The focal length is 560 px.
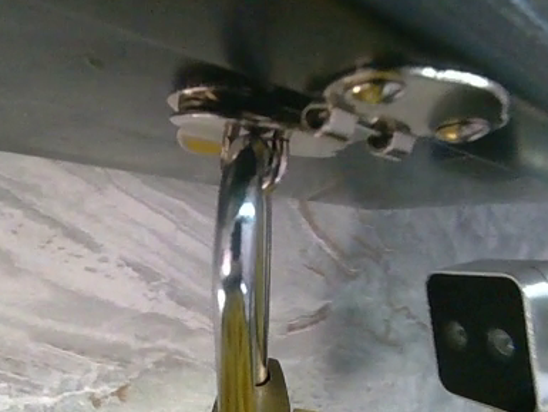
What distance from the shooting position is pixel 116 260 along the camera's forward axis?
0.140m

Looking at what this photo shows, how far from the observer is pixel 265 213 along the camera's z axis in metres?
0.068

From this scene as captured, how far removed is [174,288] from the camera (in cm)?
15.4

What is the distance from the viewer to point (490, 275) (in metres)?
0.163

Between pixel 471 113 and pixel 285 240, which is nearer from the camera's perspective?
pixel 471 113

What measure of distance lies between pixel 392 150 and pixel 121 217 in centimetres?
8.8

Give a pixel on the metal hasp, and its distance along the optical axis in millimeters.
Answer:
(366, 109), 64 millimeters

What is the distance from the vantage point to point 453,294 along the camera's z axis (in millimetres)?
177

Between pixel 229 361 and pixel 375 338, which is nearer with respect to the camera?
pixel 229 361

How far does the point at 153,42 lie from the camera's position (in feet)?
0.179

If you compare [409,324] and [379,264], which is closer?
[379,264]

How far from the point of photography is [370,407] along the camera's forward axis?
0.233 m

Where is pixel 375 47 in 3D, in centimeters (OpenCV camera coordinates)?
(0.9, -1.4, 5.3)

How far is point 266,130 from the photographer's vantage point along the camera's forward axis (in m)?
0.067

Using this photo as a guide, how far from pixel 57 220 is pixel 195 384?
0.066 meters

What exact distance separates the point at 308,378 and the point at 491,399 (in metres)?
0.062

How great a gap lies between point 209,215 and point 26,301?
5.7 cm

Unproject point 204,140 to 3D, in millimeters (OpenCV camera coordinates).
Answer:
(-9, -8, 73)
